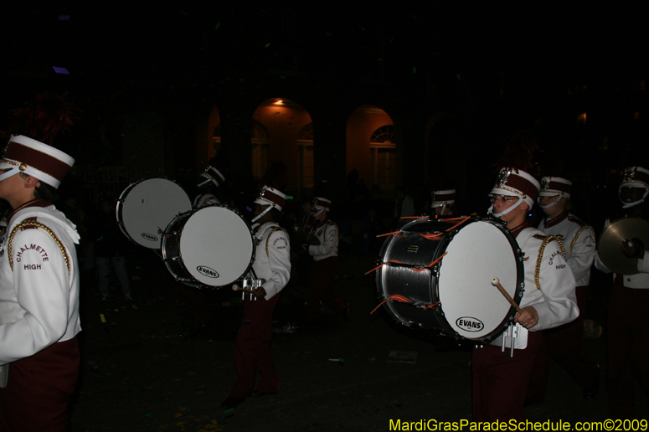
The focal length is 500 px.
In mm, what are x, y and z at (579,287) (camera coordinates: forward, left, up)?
(4861, -2460, -692)

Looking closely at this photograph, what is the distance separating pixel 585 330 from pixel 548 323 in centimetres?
466

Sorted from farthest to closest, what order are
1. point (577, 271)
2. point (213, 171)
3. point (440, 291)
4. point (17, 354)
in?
point (213, 171)
point (577, 271)
point (440, 291)
point (17, 354)

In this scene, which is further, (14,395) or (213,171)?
(213,171)

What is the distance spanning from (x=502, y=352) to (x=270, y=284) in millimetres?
2094

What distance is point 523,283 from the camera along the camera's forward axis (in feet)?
9.55

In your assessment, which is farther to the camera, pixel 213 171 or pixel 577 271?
pixel 213 171

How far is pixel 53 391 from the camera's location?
2474 millimetres

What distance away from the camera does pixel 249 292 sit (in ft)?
14.0

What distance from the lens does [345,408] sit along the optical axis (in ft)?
15.0

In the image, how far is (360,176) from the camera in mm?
22040

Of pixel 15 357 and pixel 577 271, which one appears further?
pixel 577 271

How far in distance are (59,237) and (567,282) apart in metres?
2.83

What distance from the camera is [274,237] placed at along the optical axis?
460 cm

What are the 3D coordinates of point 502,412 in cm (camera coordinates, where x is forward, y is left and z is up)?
(291, -103, -114)

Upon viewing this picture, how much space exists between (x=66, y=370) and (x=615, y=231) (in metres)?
3.94

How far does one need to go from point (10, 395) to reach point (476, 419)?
258 centimetres

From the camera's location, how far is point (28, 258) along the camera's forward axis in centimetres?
226

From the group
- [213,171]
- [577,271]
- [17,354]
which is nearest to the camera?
[17,354]

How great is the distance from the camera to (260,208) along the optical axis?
16.2 feet

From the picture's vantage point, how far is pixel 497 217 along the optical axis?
3.24 m

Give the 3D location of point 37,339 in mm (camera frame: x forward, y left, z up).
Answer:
(2203, 1269, -545)

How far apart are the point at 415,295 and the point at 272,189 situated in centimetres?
249
